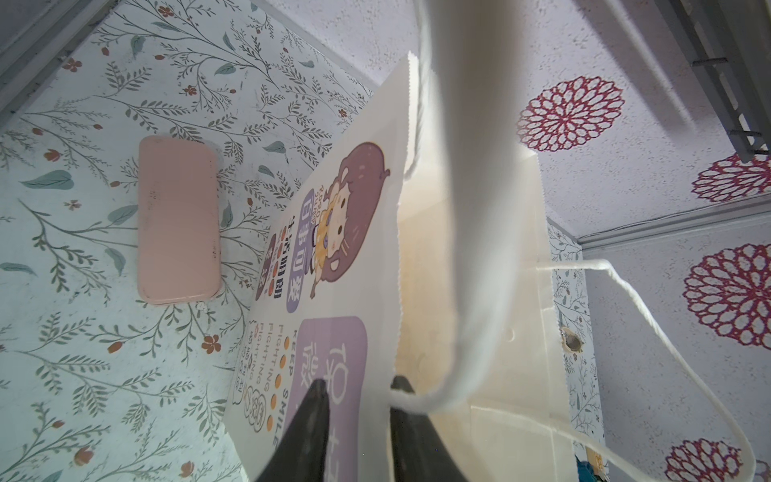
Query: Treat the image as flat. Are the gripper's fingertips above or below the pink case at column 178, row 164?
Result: below
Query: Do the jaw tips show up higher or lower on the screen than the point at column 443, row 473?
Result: higher
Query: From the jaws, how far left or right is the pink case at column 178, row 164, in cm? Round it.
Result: left: 19
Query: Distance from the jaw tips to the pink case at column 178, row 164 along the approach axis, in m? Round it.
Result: 0.23
